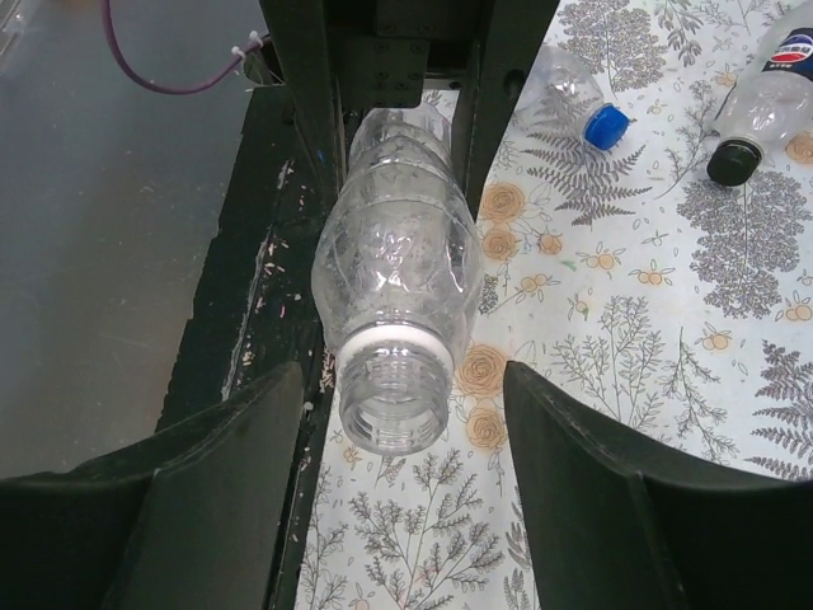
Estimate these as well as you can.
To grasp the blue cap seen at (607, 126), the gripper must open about 26 millimetres.
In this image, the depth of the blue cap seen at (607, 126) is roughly 376 millimetres.
